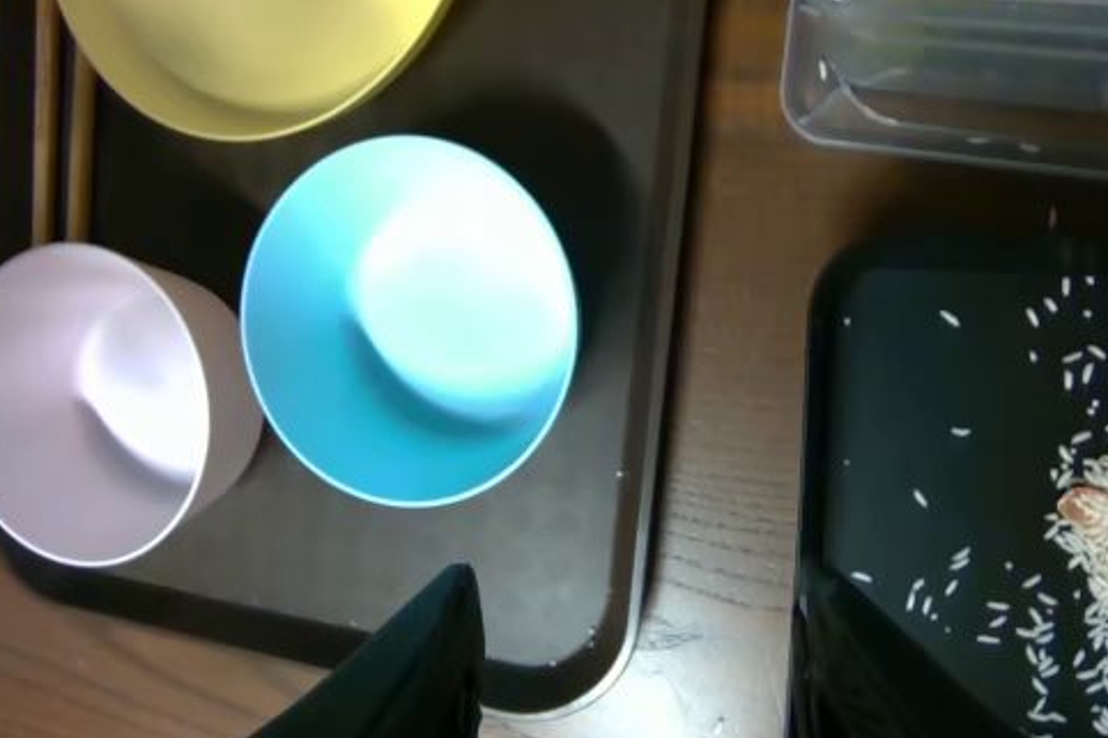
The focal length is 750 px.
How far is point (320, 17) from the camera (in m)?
0.289
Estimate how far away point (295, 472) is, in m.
0.307
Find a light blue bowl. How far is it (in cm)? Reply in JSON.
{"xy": [408, 286], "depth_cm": 28.7}
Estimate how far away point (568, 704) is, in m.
0.277
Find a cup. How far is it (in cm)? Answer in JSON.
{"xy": [102, 403], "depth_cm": 32.3}
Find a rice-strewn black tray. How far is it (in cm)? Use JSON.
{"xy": [918, 378], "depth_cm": 25.0}
